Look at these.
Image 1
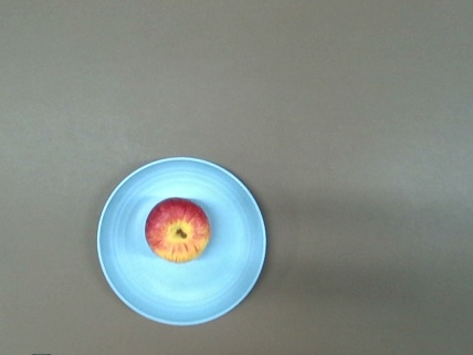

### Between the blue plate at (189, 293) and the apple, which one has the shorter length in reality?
apple

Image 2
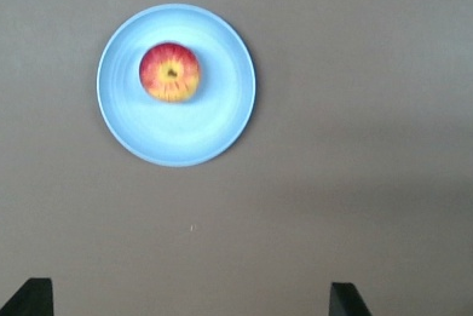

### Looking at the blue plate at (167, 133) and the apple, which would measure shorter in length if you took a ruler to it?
apple

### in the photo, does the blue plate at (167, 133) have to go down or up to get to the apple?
up

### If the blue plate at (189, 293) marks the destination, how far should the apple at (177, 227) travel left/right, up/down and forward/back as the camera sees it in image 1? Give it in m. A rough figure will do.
right by 0.01 / down by 0.08 / forward by 0.07

